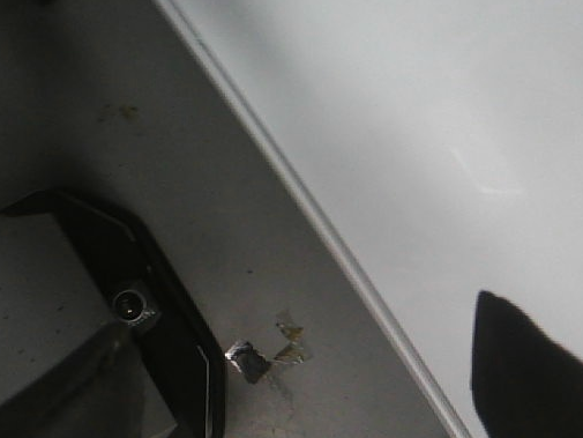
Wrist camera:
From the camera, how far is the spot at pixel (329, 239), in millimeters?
The distance between the lens and the spot at pixel (329, 239) is 411 millimeters.
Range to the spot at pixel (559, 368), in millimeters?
In this image, the depth of the spot at pixel (559, 368) is roughly 87 millimeters.
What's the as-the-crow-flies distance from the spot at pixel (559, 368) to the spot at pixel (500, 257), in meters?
The distance separating the spot at pixel (559, 368) and the spot at pixel (500, 257) is roughly 0.242 meters.
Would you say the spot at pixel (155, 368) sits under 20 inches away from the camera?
no
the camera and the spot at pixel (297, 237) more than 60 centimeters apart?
yes
